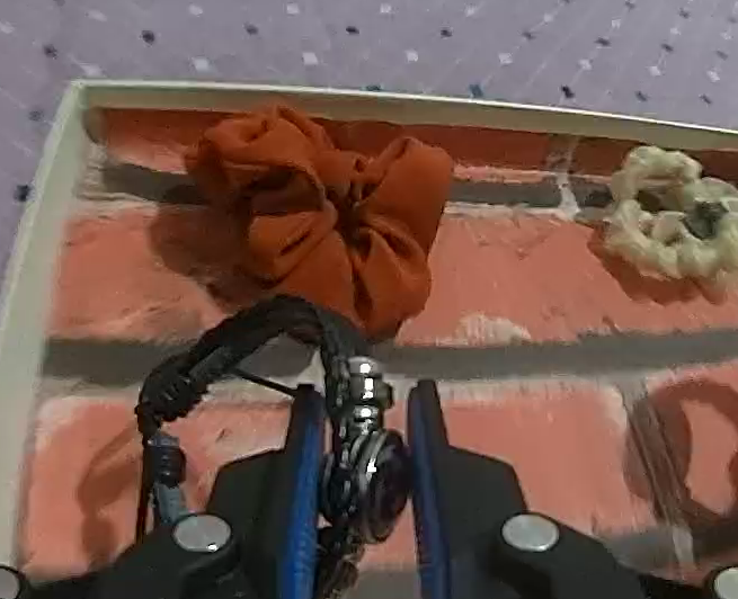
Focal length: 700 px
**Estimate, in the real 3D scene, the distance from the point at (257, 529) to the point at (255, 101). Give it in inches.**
8.2 in

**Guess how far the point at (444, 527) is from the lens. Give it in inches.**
3.2 in

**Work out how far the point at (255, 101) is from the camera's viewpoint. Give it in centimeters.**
25.7 cm

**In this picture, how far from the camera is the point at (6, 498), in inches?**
6.6 in

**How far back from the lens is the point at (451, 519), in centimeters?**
8.3 cm

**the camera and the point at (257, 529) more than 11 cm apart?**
nope

